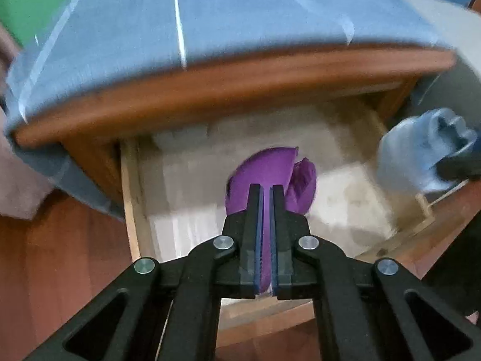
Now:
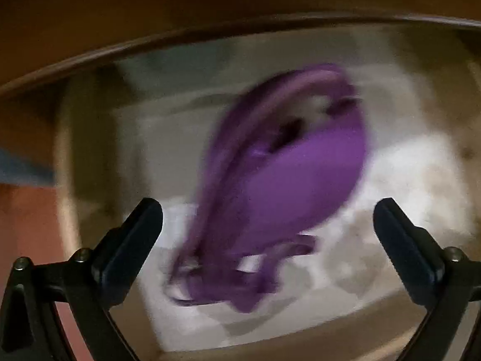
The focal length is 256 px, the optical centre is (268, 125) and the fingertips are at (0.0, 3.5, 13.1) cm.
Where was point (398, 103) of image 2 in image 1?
[324, 147]
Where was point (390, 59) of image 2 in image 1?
[319, 120]
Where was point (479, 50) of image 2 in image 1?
[375, 103]
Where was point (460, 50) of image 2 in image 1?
[363, 106]
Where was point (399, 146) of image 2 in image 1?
[325, 174]
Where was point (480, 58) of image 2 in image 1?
[377, 108]
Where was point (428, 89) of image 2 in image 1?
[347, 135]
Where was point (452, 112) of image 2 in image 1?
[366, 147]
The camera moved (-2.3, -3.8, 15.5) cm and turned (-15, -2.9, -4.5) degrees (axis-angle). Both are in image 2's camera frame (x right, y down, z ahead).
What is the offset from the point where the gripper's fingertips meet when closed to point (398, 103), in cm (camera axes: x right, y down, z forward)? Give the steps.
Match in image 1: (324, 147)
Lens distortion: too large to triangulate
Depth ≈ 23.4 cm
Right of the camera ≈ 13.1 cm
Down from the camera ≈ -2.2 cm
From the fingertips = (right, down, depth) - fingertips = (13.1, -2.2, 23.4) - (0.0, 3.5, 13.1) = (13.1, -5.7, 10.3) cm
Between the fingers? no
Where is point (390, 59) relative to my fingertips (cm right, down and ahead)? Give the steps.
Match in image 1: (319, 120)
Lens distortion: too large to triangulate
Depth ≈ 24.9 cm
Right of the camera ≈ 13.4 cm
Down from the camera ≈ -7.2 cm
From the fingertips = (right, down, depth) - fingertips = (13.4, -7.2, 24.9) - (0.0, 3.5, 13.1) = (13.4, -10.7, 11.8) cm
Between the fingers? no
